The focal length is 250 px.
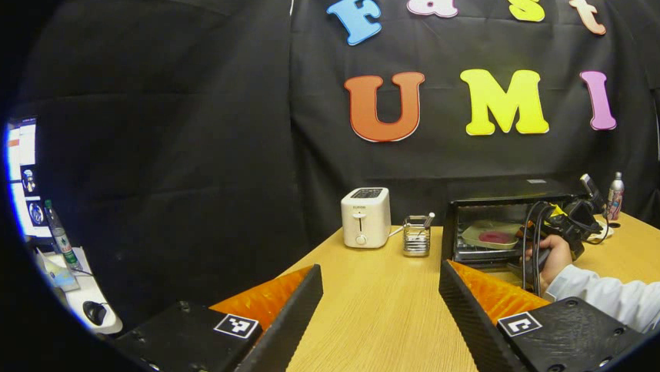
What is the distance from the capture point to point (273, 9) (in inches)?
29.73

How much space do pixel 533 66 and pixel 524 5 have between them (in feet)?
1.258

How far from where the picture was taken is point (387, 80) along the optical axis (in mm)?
835

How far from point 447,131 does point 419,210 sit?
340mm

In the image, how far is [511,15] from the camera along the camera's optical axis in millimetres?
561

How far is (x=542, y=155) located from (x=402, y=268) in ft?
2.185

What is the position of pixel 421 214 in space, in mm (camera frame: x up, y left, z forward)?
(-121, -324, 833)

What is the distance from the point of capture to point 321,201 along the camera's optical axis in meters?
1.019

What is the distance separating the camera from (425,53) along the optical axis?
0.757 metres

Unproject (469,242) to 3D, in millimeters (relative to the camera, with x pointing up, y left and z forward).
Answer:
(-158, -311, 486)

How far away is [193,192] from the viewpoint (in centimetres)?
68.7

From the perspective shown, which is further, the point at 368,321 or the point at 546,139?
the point at 546,139

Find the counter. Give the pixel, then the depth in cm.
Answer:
[386, 350], 28.4 cm

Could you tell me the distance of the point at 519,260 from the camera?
383 mm

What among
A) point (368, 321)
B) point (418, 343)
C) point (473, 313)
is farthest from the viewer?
point (368, 321)

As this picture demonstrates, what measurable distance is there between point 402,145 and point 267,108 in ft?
1.685

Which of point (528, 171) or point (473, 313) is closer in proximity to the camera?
point (473, 313)

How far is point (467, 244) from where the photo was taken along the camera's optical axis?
19.19 inches
